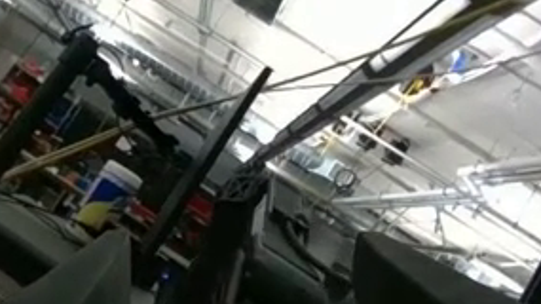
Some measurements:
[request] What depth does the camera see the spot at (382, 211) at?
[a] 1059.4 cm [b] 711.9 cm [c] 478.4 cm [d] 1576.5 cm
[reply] c
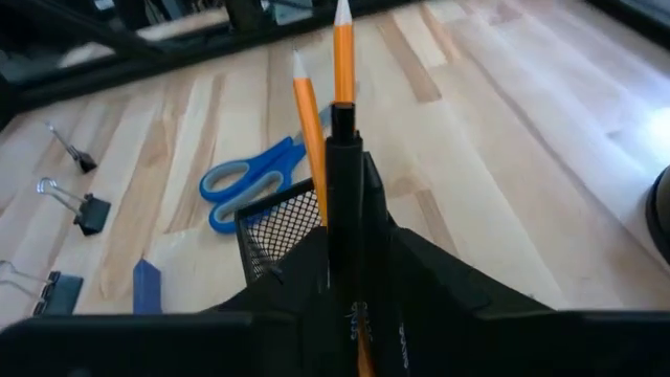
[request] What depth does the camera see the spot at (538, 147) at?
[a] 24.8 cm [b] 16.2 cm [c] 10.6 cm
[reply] a
